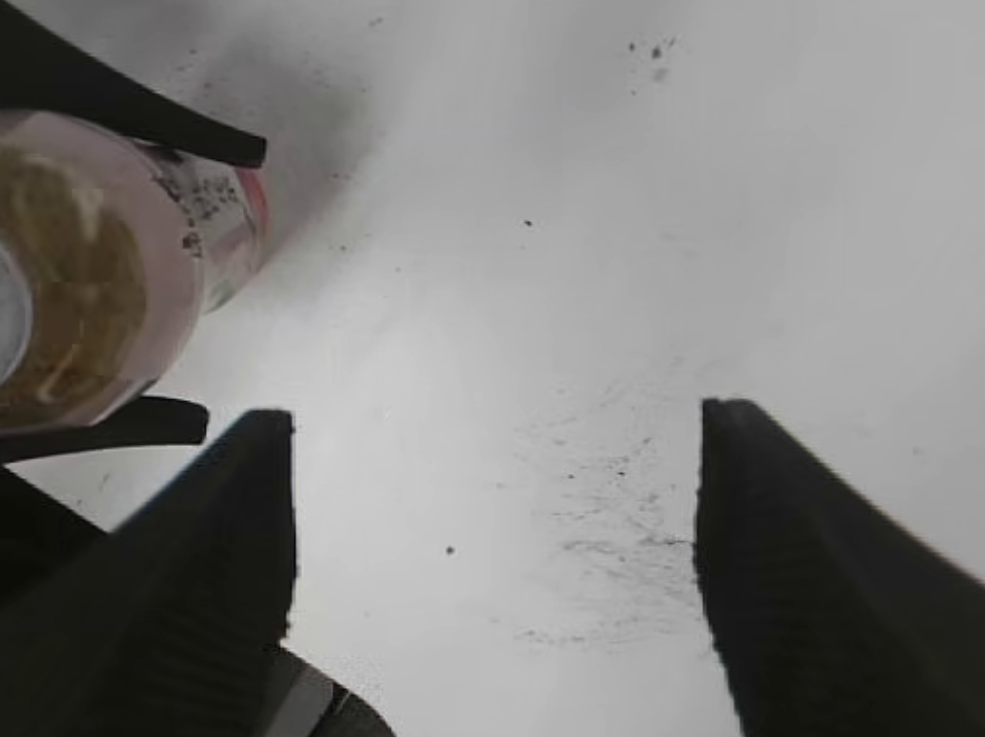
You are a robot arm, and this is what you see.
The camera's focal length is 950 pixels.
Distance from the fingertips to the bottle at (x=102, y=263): 112 mm.
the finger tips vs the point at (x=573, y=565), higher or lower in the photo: Higher.
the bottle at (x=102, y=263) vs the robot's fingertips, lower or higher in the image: Higher.
